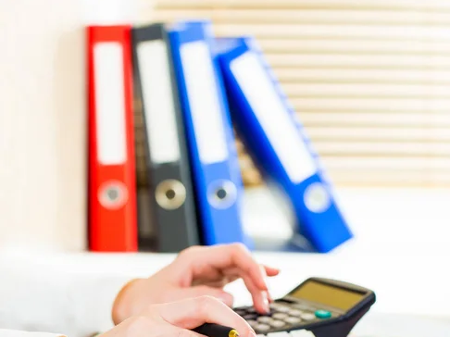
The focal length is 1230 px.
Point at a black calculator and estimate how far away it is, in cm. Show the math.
Location: (315, 310)
Opposite edges: (239, 314), (374, 301)
Apparent size = √((374 − 239)² + (314 − 301)²) = 136 px
Actual size ≈ 12.0 cm
Depth = focal length × actual size / apparent size = 1230 × 12.0 / 136 = 108.5 cm
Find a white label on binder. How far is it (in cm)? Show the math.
Location: (273, 117)
Opposite edges: (240, 56), (306, 178)
Apparent size = √((306 − 240)² + (178 − 56)²) = 139 px
Actual size ≈ 19.9 cm
Depth = focal length × actual size / apparent size = 1230 × 19.9 / 139 = 176.1 cm
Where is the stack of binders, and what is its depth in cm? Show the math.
Location: (191, 141)
Opposite edges: (87, 63), (339, 244)
Apparent size = √((339 − 87)² + (244 − 63)²) = 310 px
Actual size ≈ 43.8 cm
Depth = focal length × actual size / apparent size = 1230 × 43.8 / 310 = 173.8 cm
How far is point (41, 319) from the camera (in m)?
1.183
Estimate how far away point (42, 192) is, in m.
1.609
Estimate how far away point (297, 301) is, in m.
1.146
